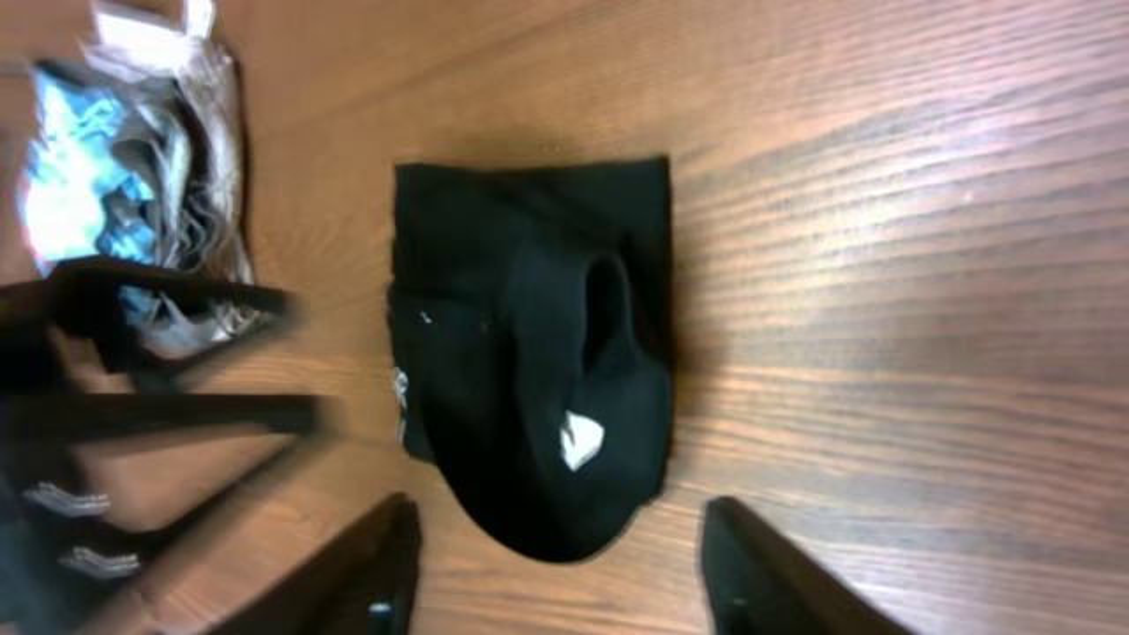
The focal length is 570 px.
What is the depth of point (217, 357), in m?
0.240
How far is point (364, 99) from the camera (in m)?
0.445
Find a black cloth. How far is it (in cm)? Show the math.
Location: (531, 290)
Opposite edges: (528, 169), (532, 556)
Size in the image = sqrt((532 - 528)^2 + (556 - 169)^2) = 387 px
Actual size ≈ 23.1 cm
Depth = focal length * actual size / size in the image = 570 * 23.1 / 387 = 34.0 cm
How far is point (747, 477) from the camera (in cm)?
31.7
